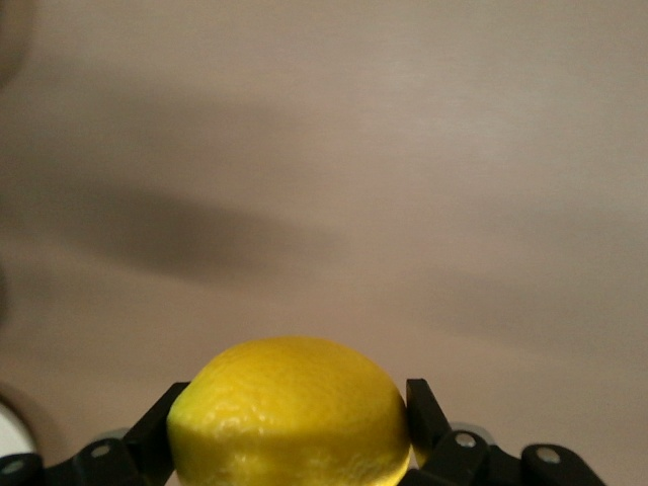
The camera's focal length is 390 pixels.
Report the depth value at the surface at (138, 415). Use cm. Number only.
39.4

distance from camera to the surface at (288, 151)? Use cm. Number only.
31.6

What is the depth value of the surface at (396, 32)? Use cm. Number only.
29.1

Would you say the surface at (327, 193) or the surface at (599, 319) is farther from the camera?
surface at (599, 319)

Could you estimate how far the surface at (312, 313) is from the camera? Use cm. Number only.
36.6

What's the straight distance from the surface at (396, 32) over to the surface at (599, 319)? Use cm. Number only.
33.5

Let me know whether the surface at (260, 272) is farther from the camera than 23cm.
Yes

